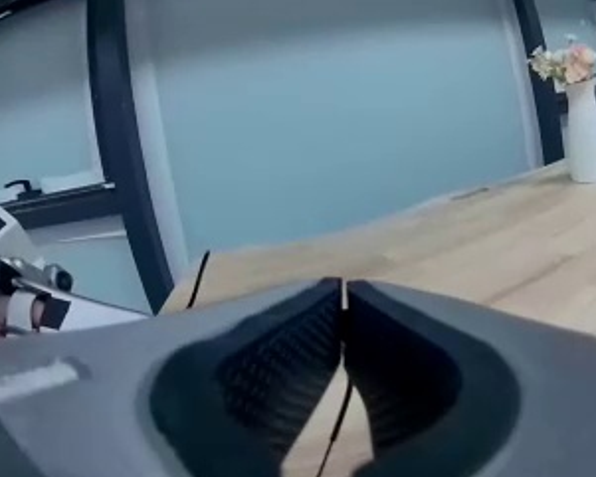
Question: how far away is the surface at (254, 101) from the camera in this shot
Answer: 0.94 m.

Question: Depth to the surface at (402, 97), please.
Answer: 0.98 m.

Question: If I drew a straight line from the surface at (402, 97) to the surface at (179, 238), how long would it be?
Answer: 0.97 m.

Question: Distance of the surface at (62, 94) from camera < 2 m? Reply YES or NO.
Answer: YES.

Question: Compute the depth of the surface at (210, 190) in camera coordinates.
Answer: 1.02 m.

